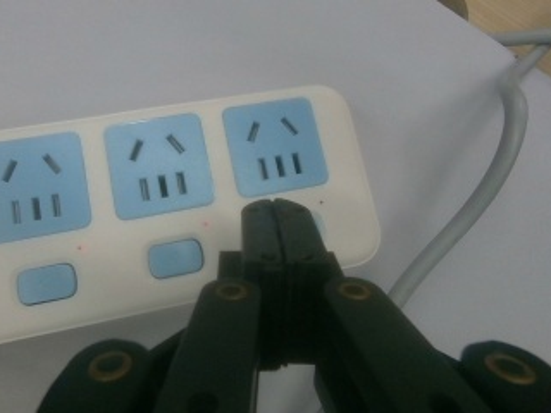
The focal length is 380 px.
Depth reading at the white plastic three-socket power strip at (x=124, y=214)? Give it in cm. No need to be exact. Digits only.
12
What's the 3D distance the white plastic three-socket power strip at (x=124, y=214) to the surface at (x=150, y=166)? Give it in cm. No need to be exact. Digits only.
2
Is the surface at (x=93, y=262) more in the foreground than the surface at (x=390, y=212)?
Yes
What depth would a depth sensor at the camera report for the surface at (x=233, y=186)? Give it in cm. No need to be exact. Digits only.
13
Given the surface at (x=150, y=166) and the surface at (x=403, y=26), return the one farther from the camera.
surface at (x=403, y=26)
Which is closer to where the photo was taken from, the surface at (x=479, y=234) or the surface at (x=7, y=305)?
surface at (x=7, y=305)
dist the surface at (x=93, y=262) to the surface at (x=479, y=234)? Give it in cm. No need to be exact. Digits only.
17
